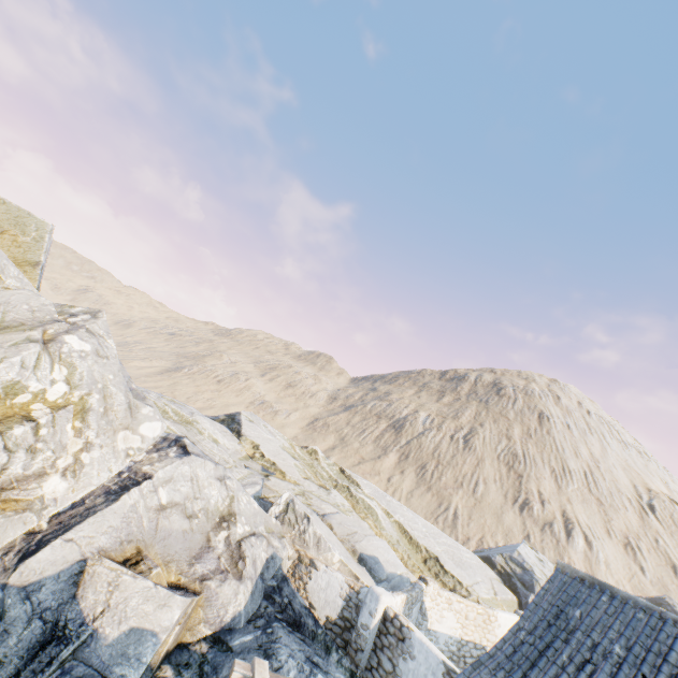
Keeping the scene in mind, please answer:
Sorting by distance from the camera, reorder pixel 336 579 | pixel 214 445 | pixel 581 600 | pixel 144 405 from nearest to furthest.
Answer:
pixel 581 600 < pixel 144 405 < pixel 336 579 < pixel 214 445

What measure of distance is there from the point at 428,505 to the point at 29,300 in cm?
5308

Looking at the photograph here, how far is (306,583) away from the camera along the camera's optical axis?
12.1 metres

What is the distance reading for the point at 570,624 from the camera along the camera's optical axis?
6.20 metres

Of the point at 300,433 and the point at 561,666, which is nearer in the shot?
the point at 561,666

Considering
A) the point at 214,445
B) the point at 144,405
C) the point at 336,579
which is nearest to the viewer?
the point at 144,405

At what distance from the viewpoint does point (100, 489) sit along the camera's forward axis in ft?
30.8

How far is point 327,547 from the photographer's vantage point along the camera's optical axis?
42.4ft

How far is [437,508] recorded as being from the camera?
5021 centimetres

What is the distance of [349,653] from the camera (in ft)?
34.7

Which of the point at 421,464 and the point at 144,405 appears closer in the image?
the point at 144,405

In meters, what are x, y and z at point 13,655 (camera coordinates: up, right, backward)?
(-5.93, -6.07, -6.41)

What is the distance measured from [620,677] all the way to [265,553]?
30.0 feet

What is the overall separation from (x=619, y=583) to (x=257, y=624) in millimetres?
54832

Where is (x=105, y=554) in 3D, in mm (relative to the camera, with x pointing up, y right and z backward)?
(-5200, -5582, -8235)

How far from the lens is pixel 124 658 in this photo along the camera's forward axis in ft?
23.1

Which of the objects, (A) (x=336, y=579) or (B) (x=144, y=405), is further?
(A) (x=336, y=579)

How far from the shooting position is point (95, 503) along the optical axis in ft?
28.9

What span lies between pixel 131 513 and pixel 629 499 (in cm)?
7731

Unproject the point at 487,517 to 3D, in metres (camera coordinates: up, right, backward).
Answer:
(-25.93, 21.43, -49.57)

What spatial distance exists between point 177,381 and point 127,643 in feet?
251

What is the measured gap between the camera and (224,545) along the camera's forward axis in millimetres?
10393

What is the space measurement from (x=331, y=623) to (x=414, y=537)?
11434 millimetres
